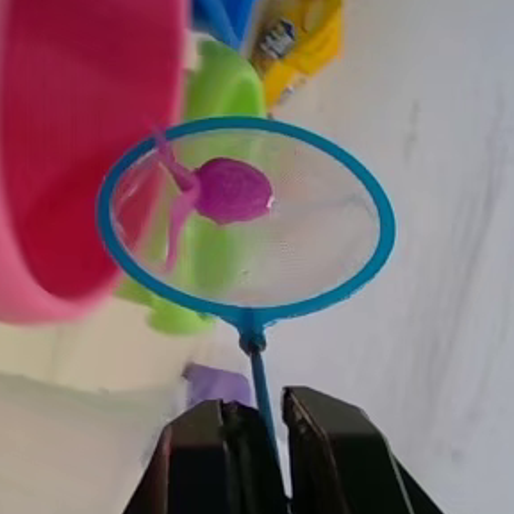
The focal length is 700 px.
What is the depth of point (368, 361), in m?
0.767
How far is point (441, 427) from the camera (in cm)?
75.4
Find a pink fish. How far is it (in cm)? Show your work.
Location: (227, 188)
Opposite edges: (174, 201), (272, 194)
Apparent span = √((272 - 174)² + (201 - 194)²) = 98 px
Physical span ≈ 2.7 cm
Distance from the camera = focal length · physical span / apparent span = 700 · 2.7 / 98 = 19.3 cm
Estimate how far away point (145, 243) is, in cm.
17.5
